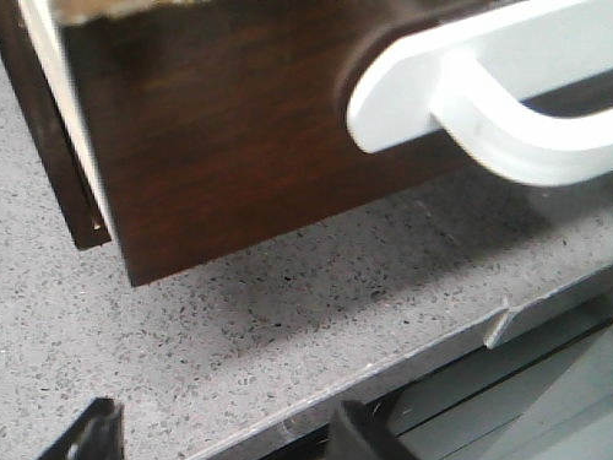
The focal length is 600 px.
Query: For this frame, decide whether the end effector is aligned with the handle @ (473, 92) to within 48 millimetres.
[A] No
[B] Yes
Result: A
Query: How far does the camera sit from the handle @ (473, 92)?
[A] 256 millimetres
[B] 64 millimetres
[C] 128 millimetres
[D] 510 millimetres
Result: C
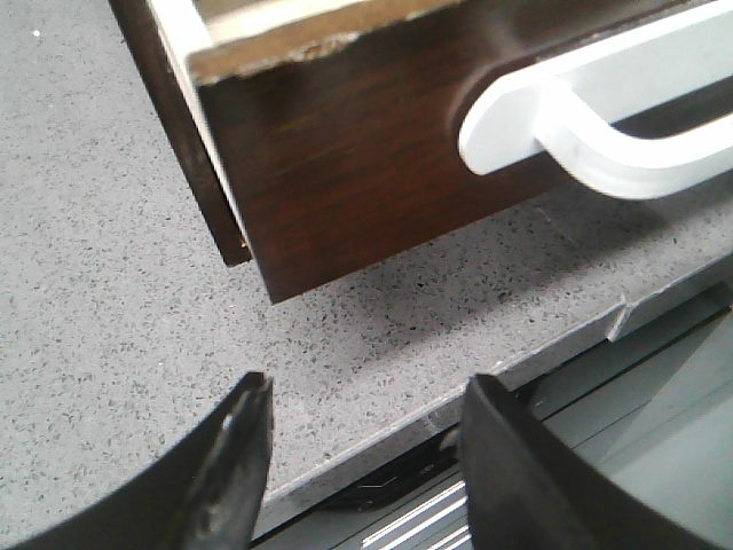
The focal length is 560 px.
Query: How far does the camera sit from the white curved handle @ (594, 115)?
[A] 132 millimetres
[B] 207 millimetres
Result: A
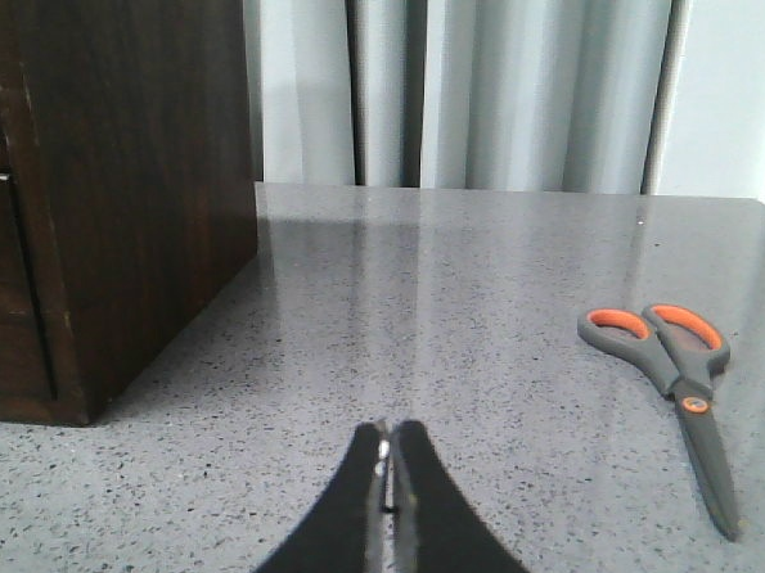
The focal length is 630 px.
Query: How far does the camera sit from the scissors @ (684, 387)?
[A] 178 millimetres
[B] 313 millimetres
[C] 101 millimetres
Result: B
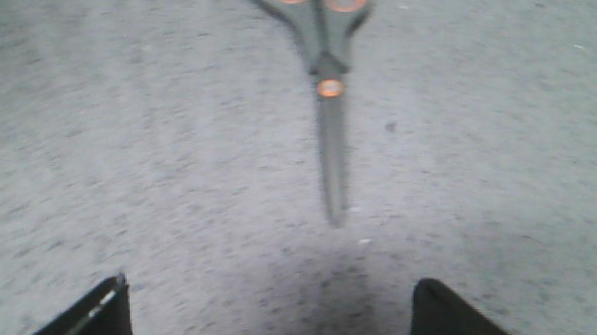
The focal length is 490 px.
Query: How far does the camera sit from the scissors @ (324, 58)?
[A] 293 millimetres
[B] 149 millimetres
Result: A
